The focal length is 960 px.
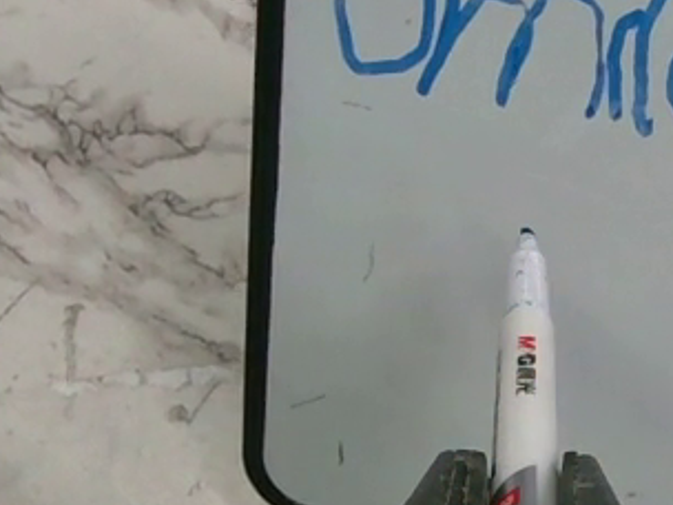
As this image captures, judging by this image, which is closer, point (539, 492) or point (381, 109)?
point (539, 492)

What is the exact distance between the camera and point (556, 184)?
0.217 meters

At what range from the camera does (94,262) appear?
0.344 m

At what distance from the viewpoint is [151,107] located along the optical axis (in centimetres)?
37.5

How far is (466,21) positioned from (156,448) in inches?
6.70

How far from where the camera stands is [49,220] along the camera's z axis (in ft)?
1.155

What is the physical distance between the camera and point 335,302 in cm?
24.3

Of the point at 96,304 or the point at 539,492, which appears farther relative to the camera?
the point at 96,304

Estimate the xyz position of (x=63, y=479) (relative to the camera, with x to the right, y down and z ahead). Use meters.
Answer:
(-0.079, 0.069, 0.306)

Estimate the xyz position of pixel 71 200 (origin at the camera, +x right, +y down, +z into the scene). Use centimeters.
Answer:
(-8.6, -1.6, 35.6)

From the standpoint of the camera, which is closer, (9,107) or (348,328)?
(348,328)

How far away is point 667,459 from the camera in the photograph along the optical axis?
239 millimetres

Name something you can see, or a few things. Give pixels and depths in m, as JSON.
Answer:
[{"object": "slim marker", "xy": [523, 370], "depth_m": 0.153}]

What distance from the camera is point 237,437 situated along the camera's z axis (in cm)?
30.9

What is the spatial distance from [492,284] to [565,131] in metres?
0.042

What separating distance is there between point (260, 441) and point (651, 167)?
0.128 metres

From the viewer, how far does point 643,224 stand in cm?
21.5
